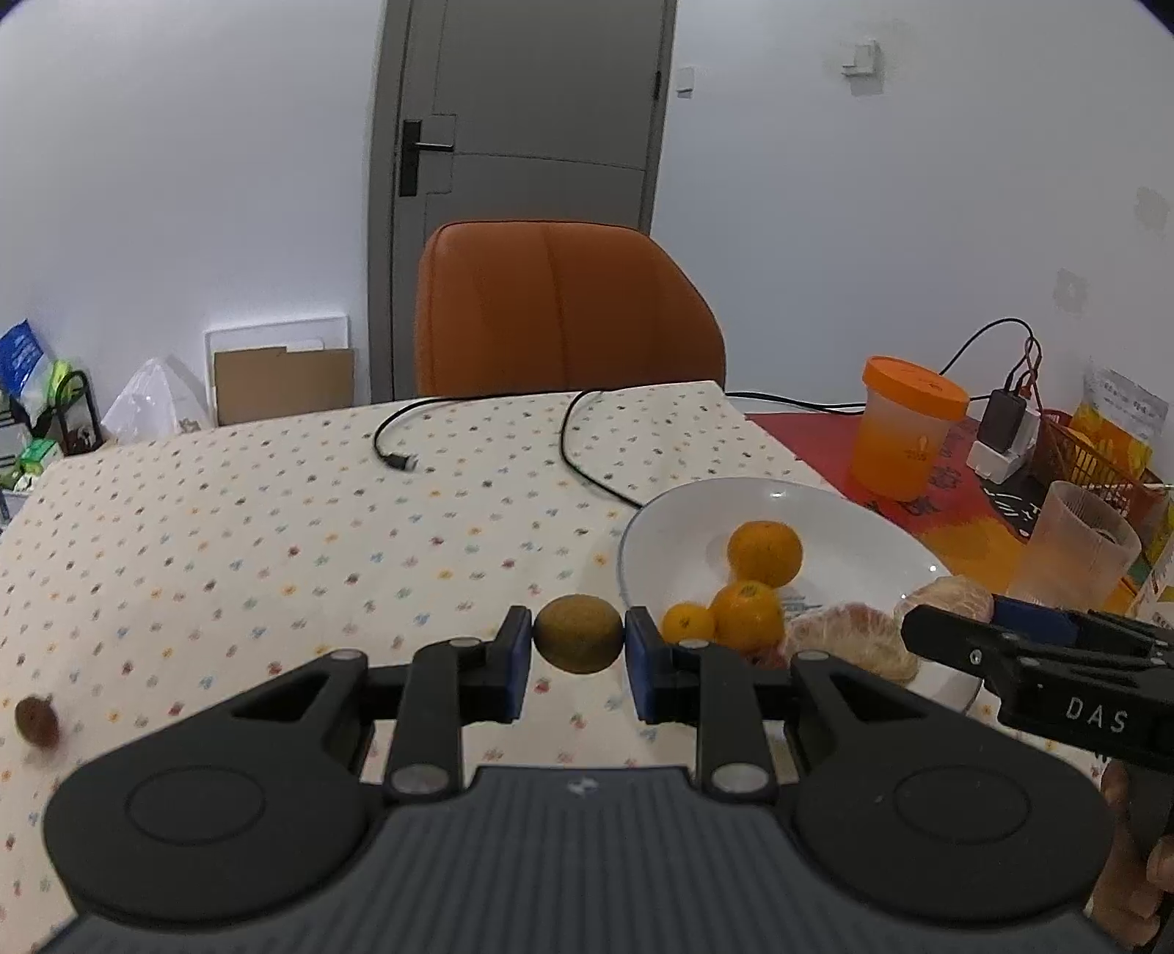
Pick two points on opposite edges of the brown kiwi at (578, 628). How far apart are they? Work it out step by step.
True size ≈ 2.2 cm
Edges: (578, 594), (578, 674)
Apparent size = 674 - 594 = 80 px
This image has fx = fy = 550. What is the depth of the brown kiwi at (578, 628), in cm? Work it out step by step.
Distance from the camera = focal length * true size / apparent size = 550 * 2.2 / 80 = 15.1 cm
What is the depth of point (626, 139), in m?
1.466
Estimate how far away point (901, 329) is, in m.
0.864
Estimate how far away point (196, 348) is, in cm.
132.1
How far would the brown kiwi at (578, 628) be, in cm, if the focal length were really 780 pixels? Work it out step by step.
Distance from the camera = focal length * true size / apparent size = 780 * 2.2 / 80 = 21.5 cm
